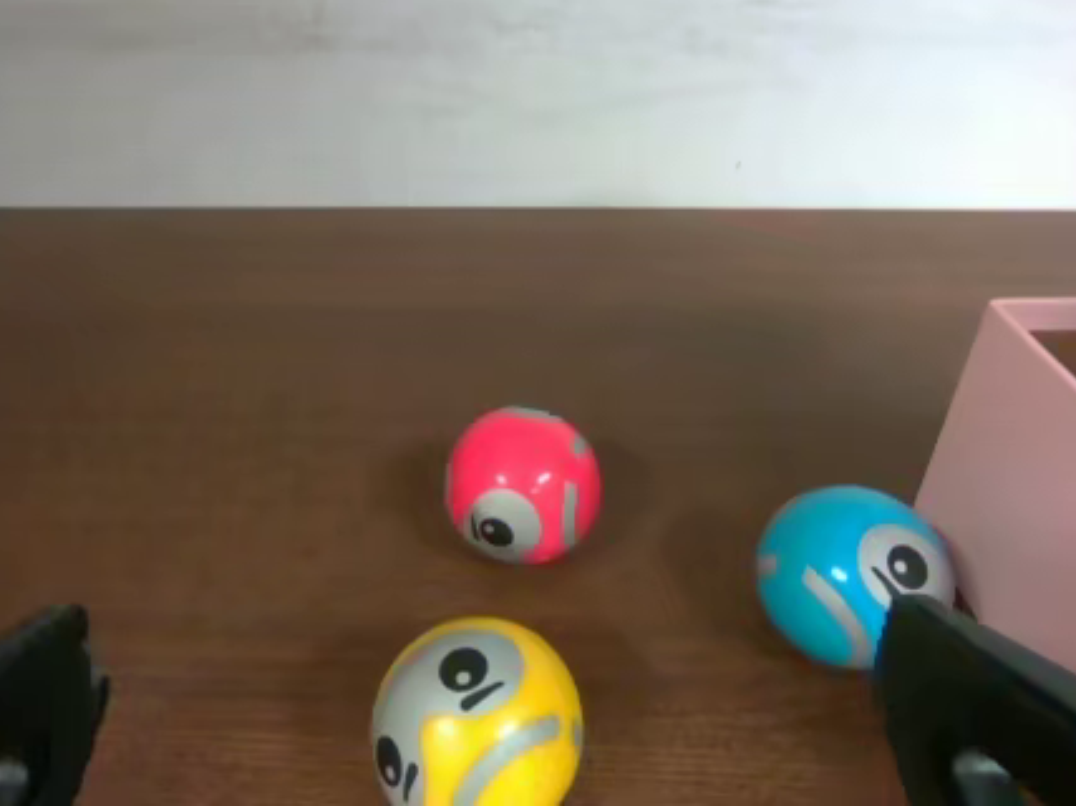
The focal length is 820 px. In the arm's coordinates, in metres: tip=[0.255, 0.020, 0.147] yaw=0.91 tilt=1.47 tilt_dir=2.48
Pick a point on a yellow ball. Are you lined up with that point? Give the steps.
Yellow ball: pixel (480, 709)
Where the gripper would land if it went straight down: below the picture
Offset right in the picture ≈ -0.005 m
Offset up in the picture ≈ 0.062 m
Picture right, in the arm's axes = (cos(yaw), sin(yaw)) = (cos(0.91), sin(0.91)) = (0.614, 0.790)
Picture up, in the arm's axes = (-sin(yaw), cos(yaw)) = (-0.790, 0.614)
Move = offset right × picture right + offset up × picture up = -0.005 × (0.614, 0.790) + 0.062 × (-0.790, 0.614) = (-0.052, 0.034) m
Goal = tip + move = (0.255, 0.020) + (-0.052, 0.034) = (0.203, 0.054) m
Distance to move = √((-0.052)² + 0.034²) = 0.062 m
Lined up (within 0.02 m)? 0.062 ≥ 0.02, so no
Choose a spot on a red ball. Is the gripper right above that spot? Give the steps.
Red ball: pixel (525, 474)
Where the gripper would land if it went straight down: below the picture
Offset right in the picture ≈ 0.009 m
Offset up in the picture ≈ 0.161 m
Picture right, in the arm's axes = (cos(yaw), sin(yaw)) = (cos(0.91), sin(0.91)) = (0.614, 0.790)
Picture up, in the arm's axes = (-sin(yaw), cos(yaw)) = (-0.790, 0.614)
Move = offset right × picture right + offset up × picture up = 0.009 × (0.614, 0.790) + 0.161 × (-0.790, 0.614) = (-0.122, 0.106) m
Goal = tip + move = (0.255, 0.020) + (-0.122, 0.106) = (0.133, 0.126) m
Distance to move = √((-0.122)² + 0.106²) = 0.162 m
Lined up (within 0.02 m)? 0.162 ≥ 0.02, so no
